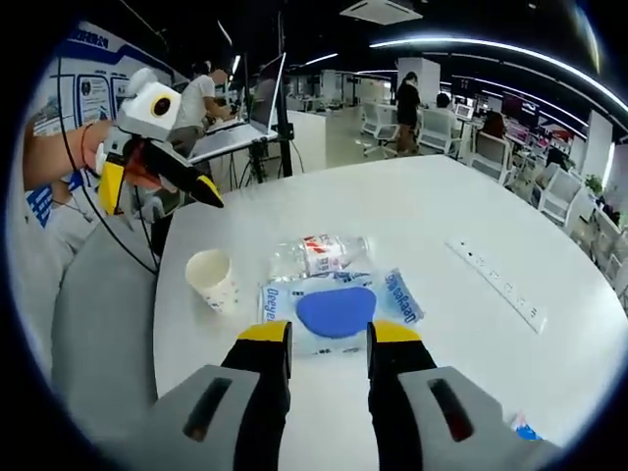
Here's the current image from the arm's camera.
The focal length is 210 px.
Nearer to camera: the surface at [337, 375], or the surface at [338, 261]? That would be the surface at [337, 375].
Let me know the depth of the surface at [421, 78]. The depth is 379.8 cm.
I need to know: is the surface at [360, 276] nearer the camera than the surface at [468, 104] is? Reply YES or NO. YES.
Guess how far the surface at [284, 263] is from the lens. About 31.8 cm.
Please tell me the depth of the surface at [202, 199] as seen from the camera. That's 21.1 cm.
I want to know how far the surface at [360, 276] is from the surface at [202, 199]. Around 24.9 cm, point to point.
